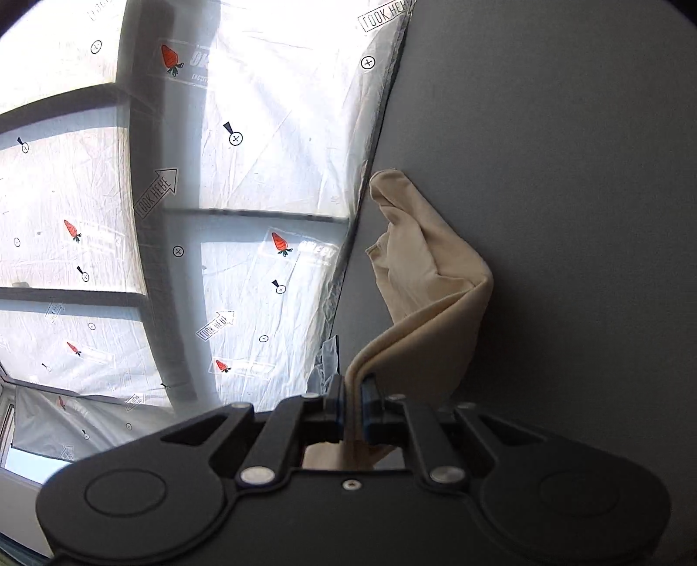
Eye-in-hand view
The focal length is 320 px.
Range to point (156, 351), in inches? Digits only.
33.8

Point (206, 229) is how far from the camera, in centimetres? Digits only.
65.3

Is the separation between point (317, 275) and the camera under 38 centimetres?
no

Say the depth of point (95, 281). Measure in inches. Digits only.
26.4

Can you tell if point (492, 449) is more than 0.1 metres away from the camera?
no

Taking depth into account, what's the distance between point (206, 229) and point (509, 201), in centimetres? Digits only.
61.8

